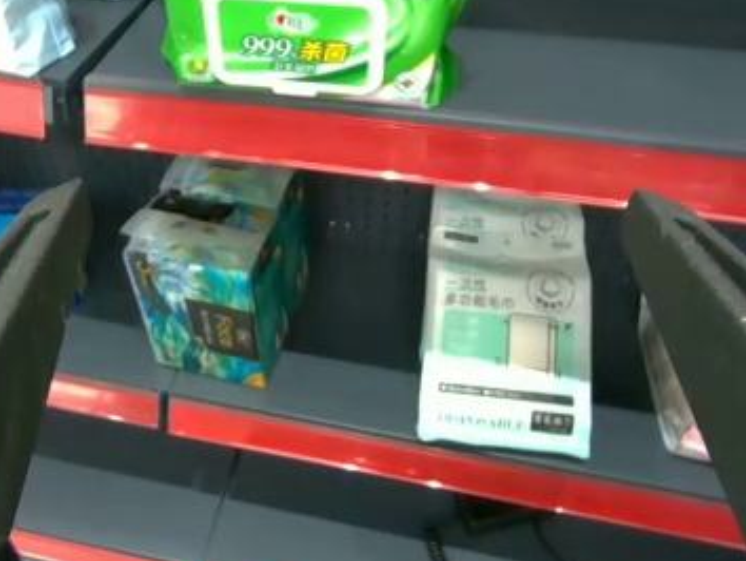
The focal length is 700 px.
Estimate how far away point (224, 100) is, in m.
0.468
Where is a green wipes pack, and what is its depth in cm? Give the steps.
Pixel: (310, 30)
Opposite edges: (165, 8), (456, 17)
Size in the image = sqrt((456 - 165)**2 + (17 - 8)**2) = 291 px
True size ~ 17.9 cm
Depth = focal length * true size / size in the image = 700 * 17.9 / 291 = 43.1 cm
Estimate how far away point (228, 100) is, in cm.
46.7
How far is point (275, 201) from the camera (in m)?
0.703
